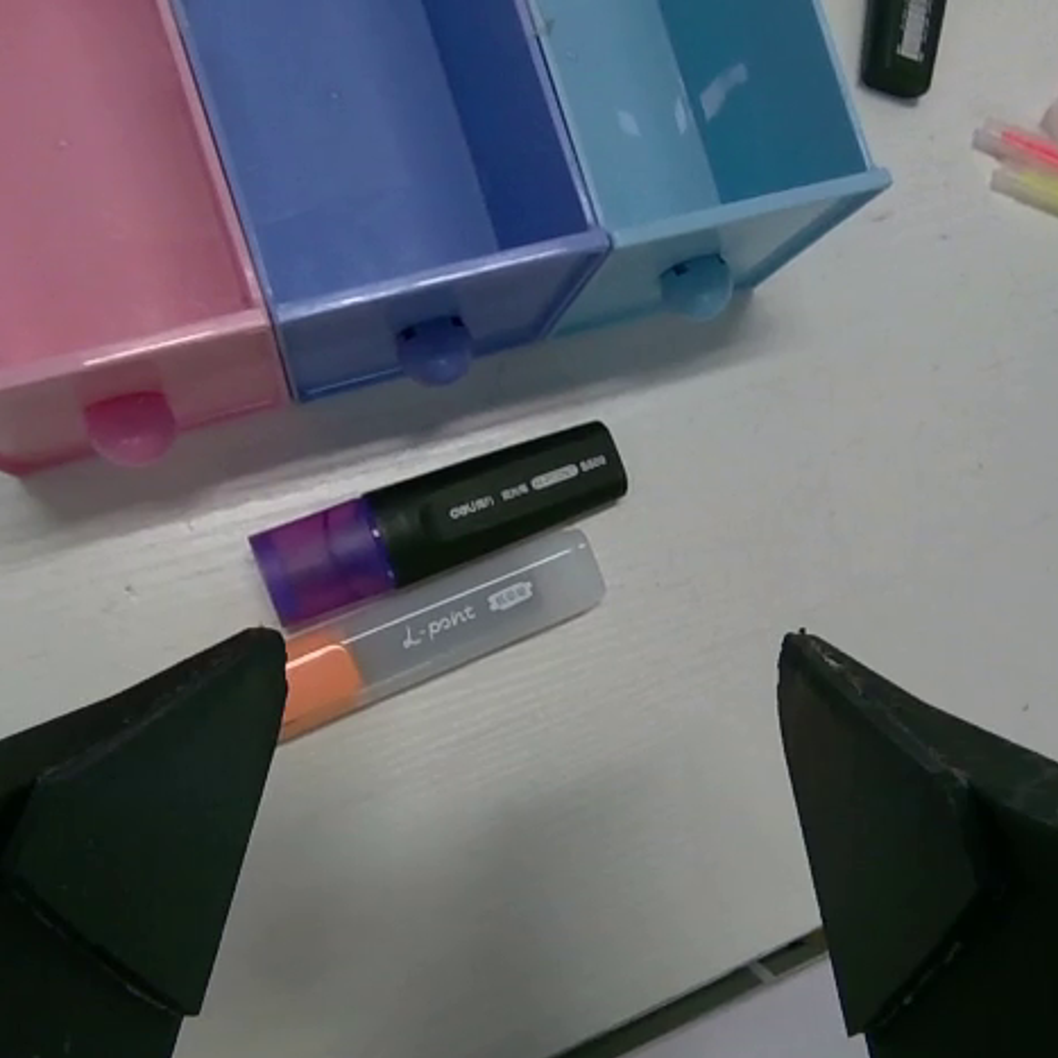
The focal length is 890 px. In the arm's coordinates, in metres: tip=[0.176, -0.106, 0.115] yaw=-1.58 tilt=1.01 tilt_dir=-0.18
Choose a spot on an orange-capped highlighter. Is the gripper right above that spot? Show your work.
Orange-capped highlighter: at (463, 617)
Where the gripper would land: (446, 648)
Gap right in the picture ~ 0.004 m
Gap up in the picture ~ 0.009 m
Picture right, in the arm's axes = (cos(yaw), sin(yaw)) = (cos(-1.58), sin(-1.58)) = (-0.009, -1.000)
Picture up, in the arm's axes = (-sin(yaw), cos(yaw)) = (1.000, -0.009)
Move = gap right * picture right + gap up * picture up = 0.004 * (-0.009, -1.000) + 0.009 * (1.000, -0.009) = (0.009, -0.004) m
Target = tip + move = (0.176, -0.106) + (0.009, -0.004) = (0.185, -0.110) m
Distance to move = sqrt(0.009**2 + (-0.004)**2) = 0.010 m
Lined up (within 0.02 m)? 0.010 < 0.02, so yes
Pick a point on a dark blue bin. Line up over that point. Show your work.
Dark blue bin: at (422, 227)
Where the gripper would land: (446, 648)
Gap right in the picture ~ -0.009 m
Gap up in the picture ~ 0.120 m
Picture right, in the arm's axes = (cos(yaw), sin(yaw)) = (cos(-1.58), sin(-1.58)) = (-0.009, -1.000)
Picture up, in the arm's axes = (-sin(yaw), cos(yaw)) = (1.000, -0.009)
Move = gap right * picture right + gap up * picture up = -0.009 * (-0.009, -1.000) + 0.120 * (1.000, -0.009) = (0.120, 0.008) m
Target = tip + move = (0.176, -0.106) + (0.120, 0.008) = (0.296, -0.098) m
Distance to move = sqrt(0.120**2 + 0.008**2) = 0.120 m
Lined up to begin with (within 0.02 m)? 0.120 >= 0.02, so no
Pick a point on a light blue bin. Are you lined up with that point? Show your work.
Light blue bin: at (723, 157)
Where the gripper would land: (446, 648)
Gap right in the picture ~ 0.081 m
Gap up in the picture ~ 0.149 m
Picture right, in the arm's axes = (cos(yaw), sin(yaw)) = (cos(-1.58), sin(-1.58)) = (-0.009, -1.000)
Picture up, in the arm's axes = (-sin(yaw), cos(yaw)) = (1.000, -0.009)
Move = gap right * picture right + gap up * picture up = 0.081 * (-0.009, -1.000) + 0.149 * (1.000, -0.009) = (0.148, -0.082) m
Target = tip + move = (0.176, -0.106) + (0.148, -0.082) = (0.324, -0.188) m
Distance to move = sqrt(0.148**2 + (-0.082)**2) = 0.169 m
Lined up (within 0.02 m)? 0.169 >= 0.02, so no
